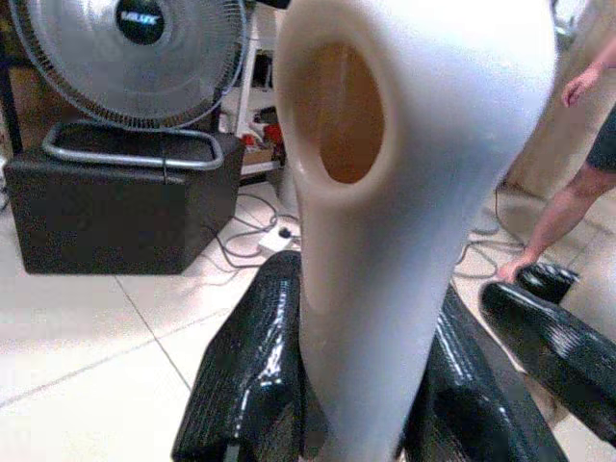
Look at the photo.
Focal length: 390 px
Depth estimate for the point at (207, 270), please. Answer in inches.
41.8 inches
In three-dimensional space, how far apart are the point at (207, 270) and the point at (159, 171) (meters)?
0.312 meters
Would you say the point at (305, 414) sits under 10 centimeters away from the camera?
Yes
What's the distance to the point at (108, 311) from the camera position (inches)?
34.7 inches
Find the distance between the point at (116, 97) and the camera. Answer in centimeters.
80.8 centimeters
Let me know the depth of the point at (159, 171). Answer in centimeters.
87.2 centimeters
